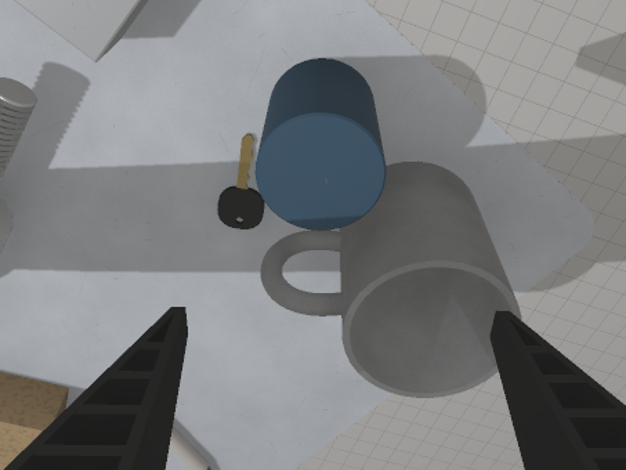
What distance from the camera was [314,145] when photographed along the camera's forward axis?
0.772 ft

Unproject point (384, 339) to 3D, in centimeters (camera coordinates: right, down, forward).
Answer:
(3.4, 4.9, 30.1)

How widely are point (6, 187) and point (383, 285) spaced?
202 millimetres

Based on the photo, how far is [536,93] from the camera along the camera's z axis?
0.295 metres

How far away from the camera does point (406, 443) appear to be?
42.2 cm

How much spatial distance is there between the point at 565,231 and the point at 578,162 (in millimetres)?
40

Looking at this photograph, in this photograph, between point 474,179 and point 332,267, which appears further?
point 332,267

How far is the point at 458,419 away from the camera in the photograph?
40.9cm

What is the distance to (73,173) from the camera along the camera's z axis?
0.321m

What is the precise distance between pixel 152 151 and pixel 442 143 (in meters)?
0.142

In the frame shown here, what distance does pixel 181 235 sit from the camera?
1.113ft

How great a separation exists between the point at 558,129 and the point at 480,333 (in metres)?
0.105

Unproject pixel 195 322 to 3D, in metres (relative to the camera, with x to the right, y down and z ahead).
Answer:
(-0.068, 0.051, 0.371)

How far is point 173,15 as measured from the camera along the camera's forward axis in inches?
10.98

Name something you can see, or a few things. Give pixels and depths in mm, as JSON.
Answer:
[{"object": "cylinder", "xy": [321, 147], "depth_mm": 235}, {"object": "key", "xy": [242, 195], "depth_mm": 322}, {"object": "mug", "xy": [416, 308], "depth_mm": 325}]

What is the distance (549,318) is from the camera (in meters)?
0.365
